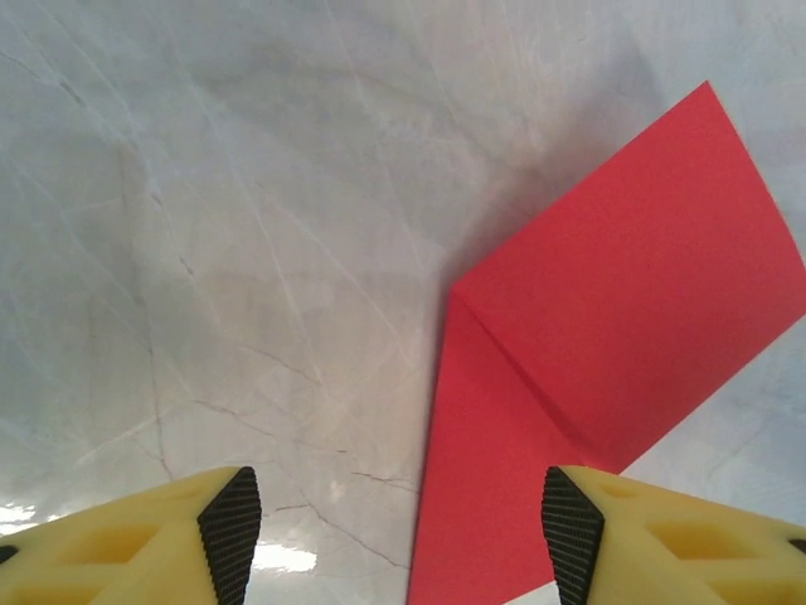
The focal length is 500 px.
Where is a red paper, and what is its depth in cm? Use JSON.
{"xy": [636, 295], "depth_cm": 16.2}
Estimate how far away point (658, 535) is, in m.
0.07
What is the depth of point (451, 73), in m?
0.14
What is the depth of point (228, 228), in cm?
11.5
